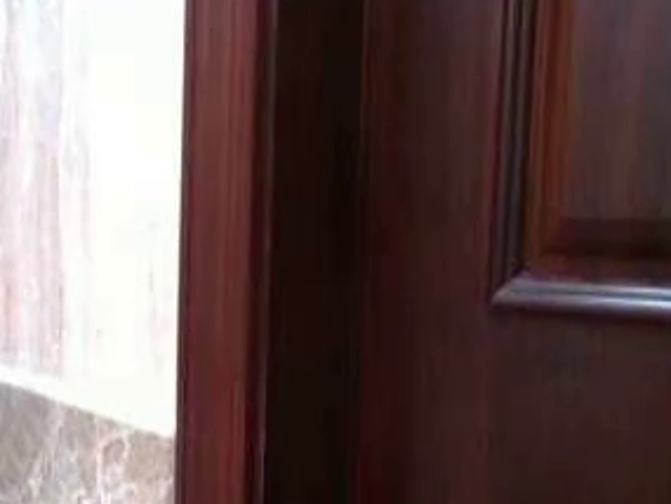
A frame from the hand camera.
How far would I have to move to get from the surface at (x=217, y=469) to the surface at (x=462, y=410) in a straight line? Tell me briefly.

Estimated: 17.8 centimetres.

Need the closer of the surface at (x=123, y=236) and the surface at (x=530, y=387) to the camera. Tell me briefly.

Closer: the surface at (x=530, y=387)

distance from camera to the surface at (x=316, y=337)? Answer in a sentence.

I'd say 57.9 centimetres.

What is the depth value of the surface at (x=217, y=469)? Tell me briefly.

Close to 54.2 centimetres.

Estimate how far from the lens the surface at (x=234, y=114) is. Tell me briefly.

About 54.1 centimetres.

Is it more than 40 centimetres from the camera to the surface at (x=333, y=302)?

Yes.

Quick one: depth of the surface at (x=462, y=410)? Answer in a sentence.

The surface at (x=462, y=410) sits about 54.3 centimetres away.

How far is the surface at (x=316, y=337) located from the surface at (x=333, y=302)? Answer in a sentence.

It comes to 2.6 centimetres.

